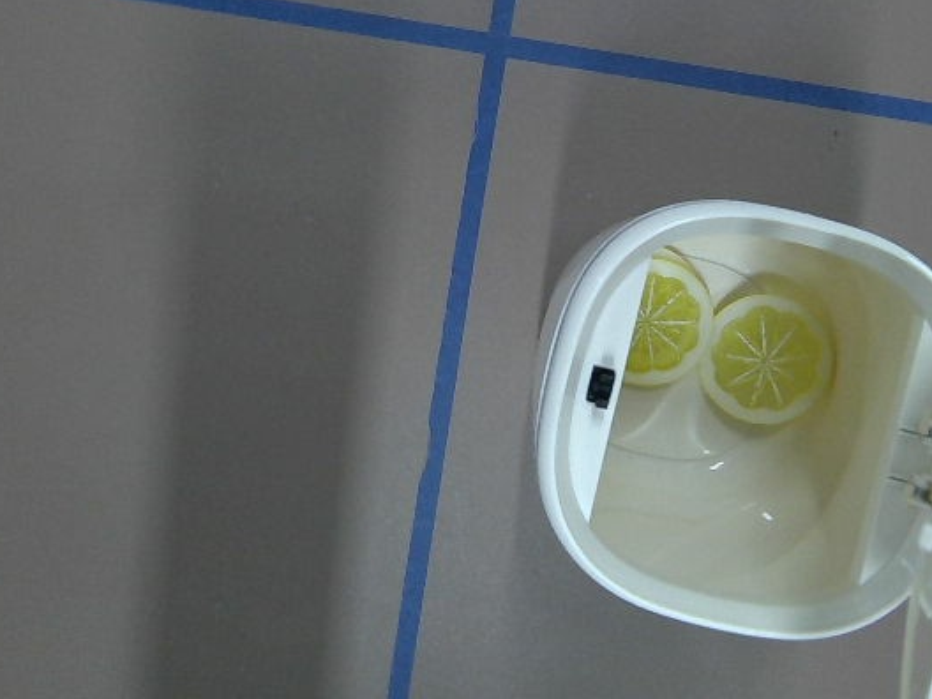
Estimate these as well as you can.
30 mm wide hole, the lemon at pixel <768, 362> pass or not
Return a boolean. Answer: false
distance camera the lemon at pixel <768, 362>
Give it in millimetres. Answer: 371 mm
